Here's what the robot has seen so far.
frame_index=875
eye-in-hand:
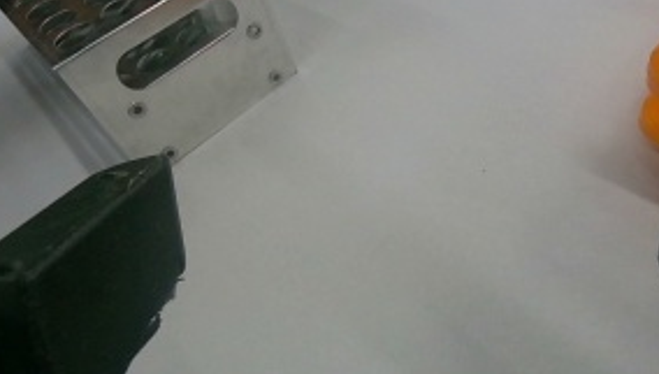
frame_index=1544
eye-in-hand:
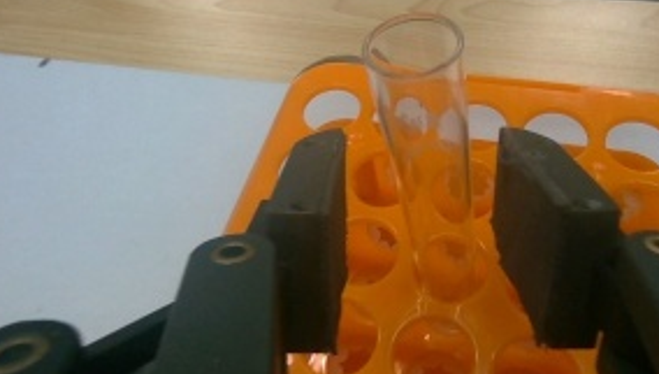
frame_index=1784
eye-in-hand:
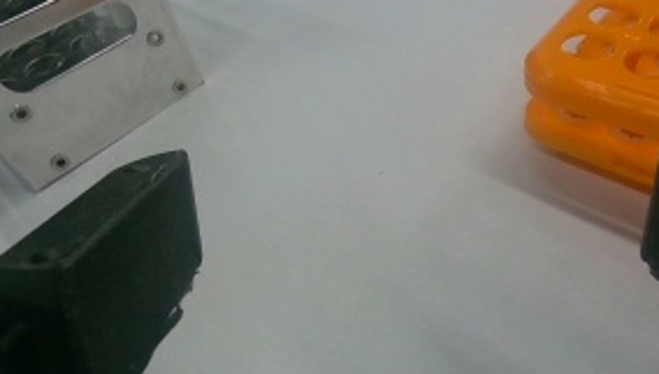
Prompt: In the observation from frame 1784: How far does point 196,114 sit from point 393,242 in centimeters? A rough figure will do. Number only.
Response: 14

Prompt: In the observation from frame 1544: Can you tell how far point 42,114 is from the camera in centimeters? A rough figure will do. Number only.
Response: 26

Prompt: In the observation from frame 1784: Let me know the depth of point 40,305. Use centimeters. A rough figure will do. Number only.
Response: 6

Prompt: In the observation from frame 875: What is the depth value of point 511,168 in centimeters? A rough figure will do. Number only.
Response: 21

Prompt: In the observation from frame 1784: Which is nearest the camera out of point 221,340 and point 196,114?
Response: point 221,340

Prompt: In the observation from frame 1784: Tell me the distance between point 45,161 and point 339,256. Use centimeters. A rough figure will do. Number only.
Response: 16

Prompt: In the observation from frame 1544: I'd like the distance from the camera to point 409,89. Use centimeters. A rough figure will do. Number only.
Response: 7

